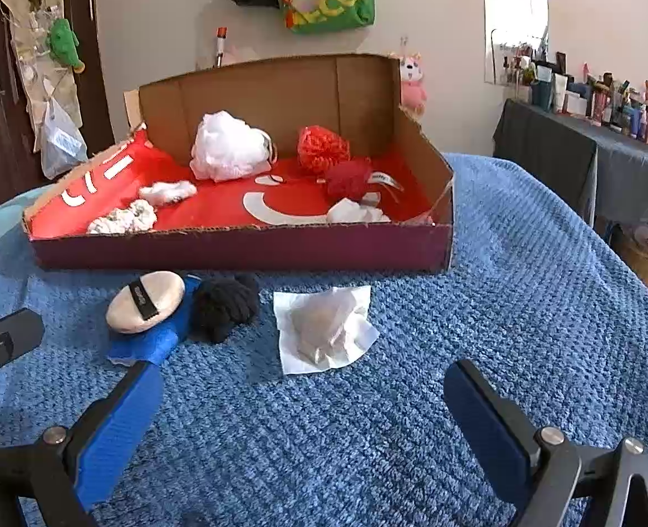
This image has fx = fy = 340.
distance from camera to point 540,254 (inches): 9
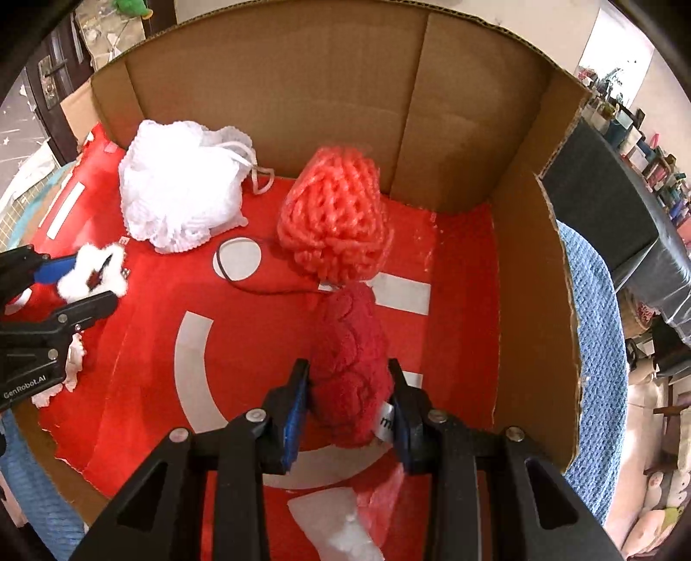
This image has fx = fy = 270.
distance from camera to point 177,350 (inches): 5
